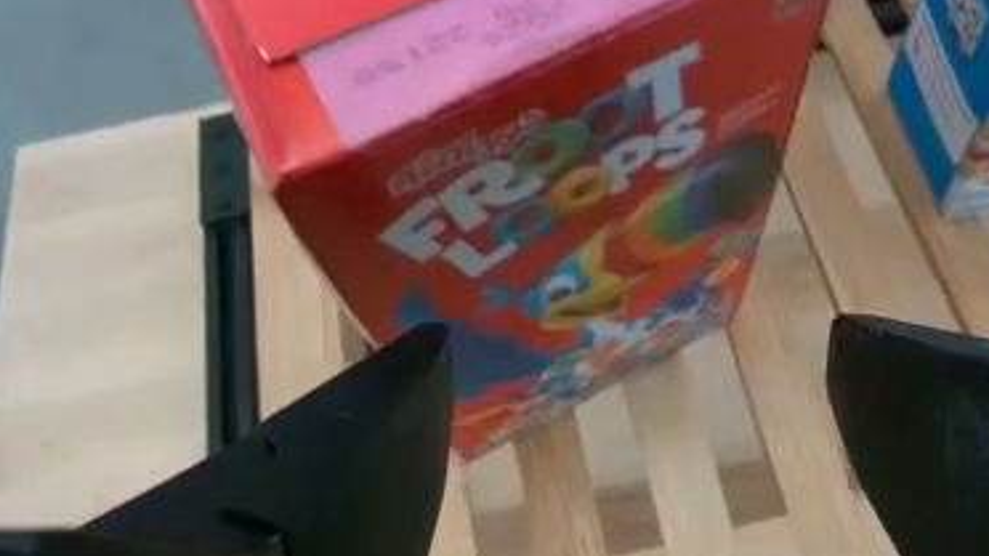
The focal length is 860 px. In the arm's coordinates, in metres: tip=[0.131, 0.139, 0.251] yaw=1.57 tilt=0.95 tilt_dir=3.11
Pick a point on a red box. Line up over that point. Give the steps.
Red box: pixel (525, 123)
Spot straight below the gripper: (594, 539)
Offset right in the image ≈ -0.015 m
Offset up in the image ≈ 0.018 m
Image right, in the arm's axes = (cos(yaw), sin(yaw)) = (cos(1.57), sin(1.57)) = (0.001, 1.000)
Image up, in the arm's axes = (-sin(yaw), cos(yaw)) = (-1.000, 0.001)
Move = offset right × image right + offset up × image up = -0.015 × (0.001, 1.000) + 0.018 × (-1.000, 0.001) = (-0.018, -0.015) m
Target = tip + move = (0.131, 0.139) + (-0.018, -0.015) = (0.113, 0.124) m
Distance to move = √((-0.018)² + (-0.015)²) = 0.023 m
Lined up to begin with (within 0.02 m)? 0.023 ≥ 0.02, so no
